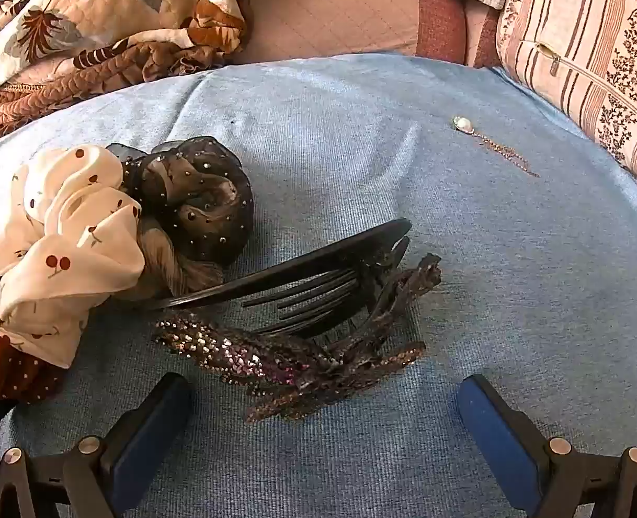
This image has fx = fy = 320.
How far is the surface at x=336, y=166 from where the picture was taken in centimetres? Just the number.
18.7
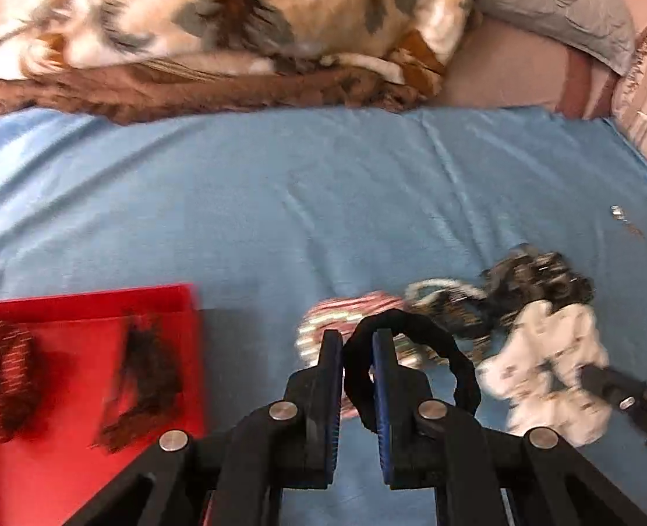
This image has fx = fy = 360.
How far is the surface at x=345, y=496 from where the picture was taken in centimetres? Just the number.
18.8
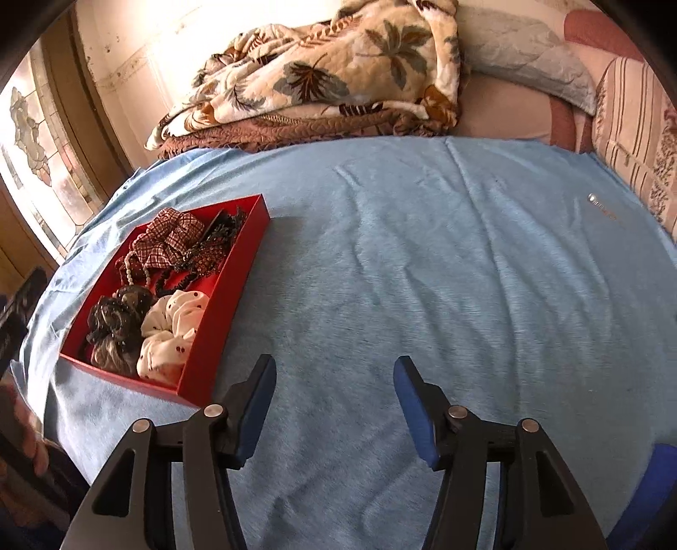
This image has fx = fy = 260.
How far is the surface at x=239, y=474 from where the picture was taken in centimetres? Just the number.
12.6
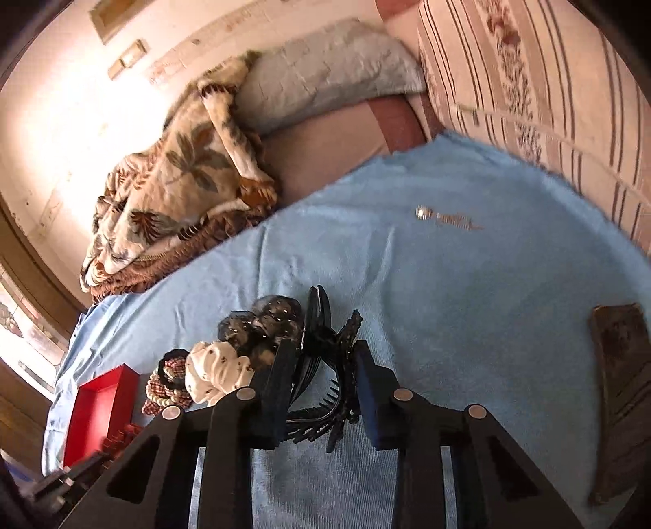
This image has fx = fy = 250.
How far is the surface at x=364, y=156 from where the picture was taken in centimetres? Just the number.
47.5
